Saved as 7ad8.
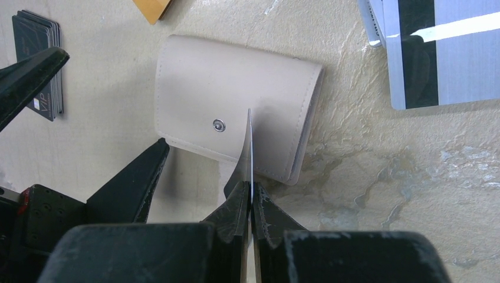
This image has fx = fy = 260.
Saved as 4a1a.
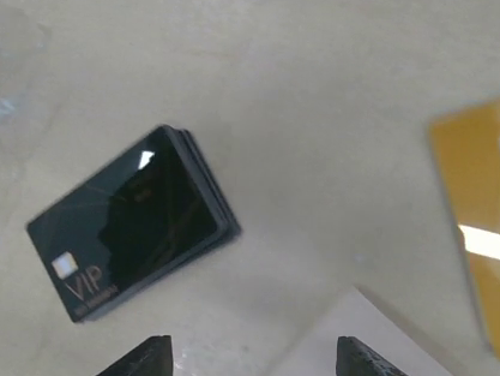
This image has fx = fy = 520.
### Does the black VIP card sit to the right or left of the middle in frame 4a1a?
Left

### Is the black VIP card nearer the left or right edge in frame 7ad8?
Left

